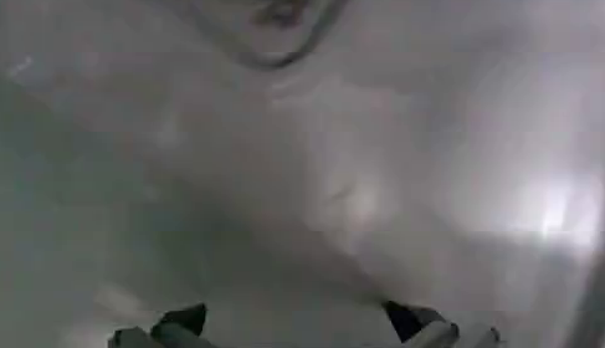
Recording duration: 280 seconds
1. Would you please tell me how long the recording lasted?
The recording lasted 280 seconds.
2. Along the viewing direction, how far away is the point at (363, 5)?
0.182 meters
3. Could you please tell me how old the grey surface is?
Sorry, the photo can't show that.
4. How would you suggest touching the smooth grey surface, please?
Gently, to avoid scratching it.
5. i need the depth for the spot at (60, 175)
0.152 meters
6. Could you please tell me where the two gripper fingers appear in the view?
Along the bottom edge.
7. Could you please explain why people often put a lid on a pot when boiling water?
A lid keeps heat in, so the water boils faster.
